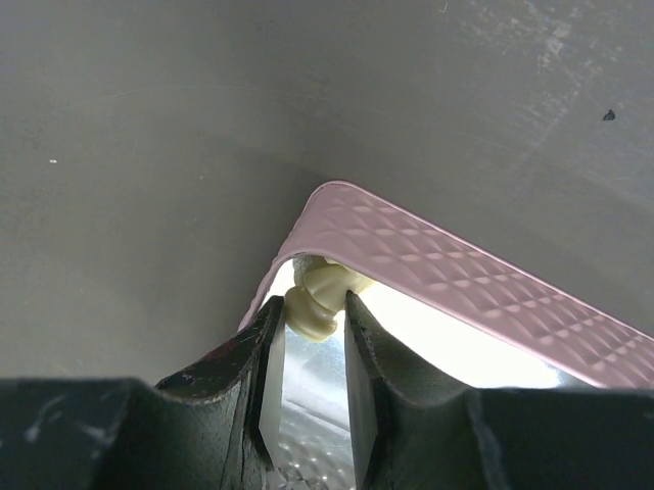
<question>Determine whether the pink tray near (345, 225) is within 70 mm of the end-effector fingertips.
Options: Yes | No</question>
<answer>Yes</answer>
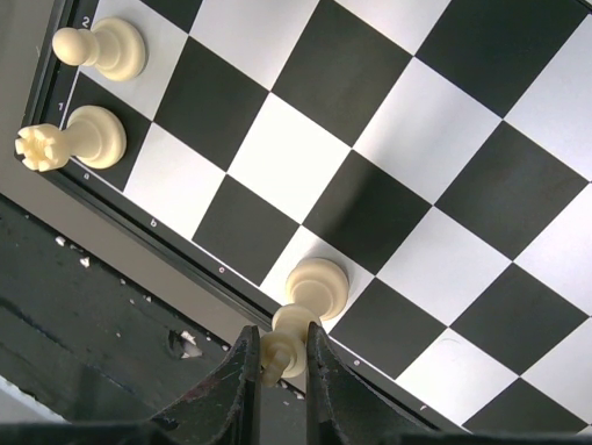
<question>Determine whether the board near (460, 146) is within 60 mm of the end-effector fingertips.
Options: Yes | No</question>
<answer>No</answer>
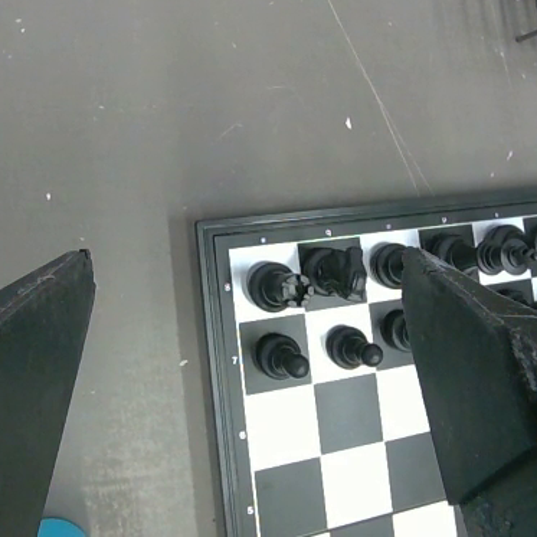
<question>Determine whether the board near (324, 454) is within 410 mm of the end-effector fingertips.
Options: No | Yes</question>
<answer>Yes</answer>
